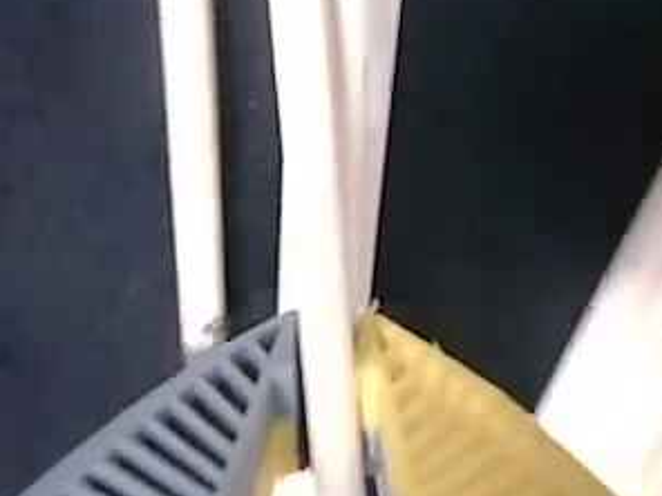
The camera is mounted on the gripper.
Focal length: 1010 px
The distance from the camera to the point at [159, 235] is 13cm.
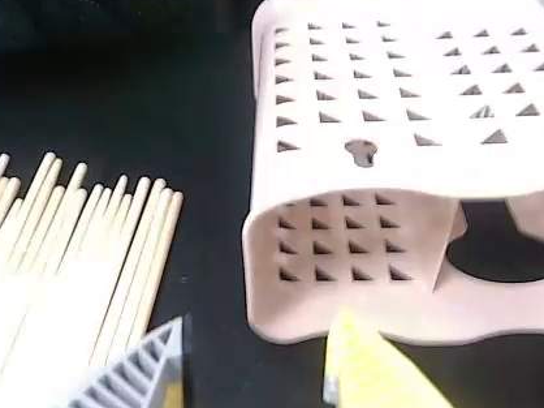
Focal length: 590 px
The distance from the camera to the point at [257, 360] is 23cm.
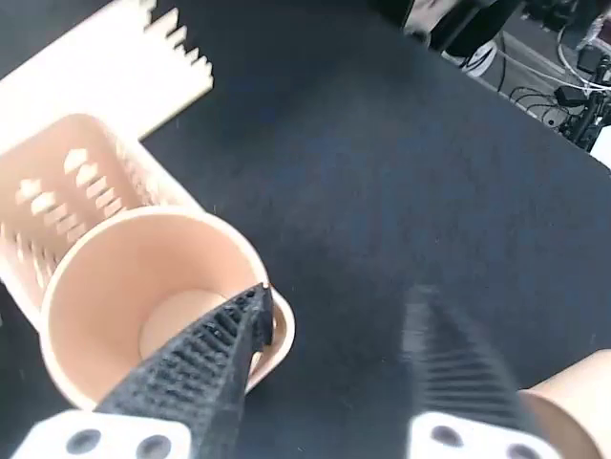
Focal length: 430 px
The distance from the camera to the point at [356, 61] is 42cm.
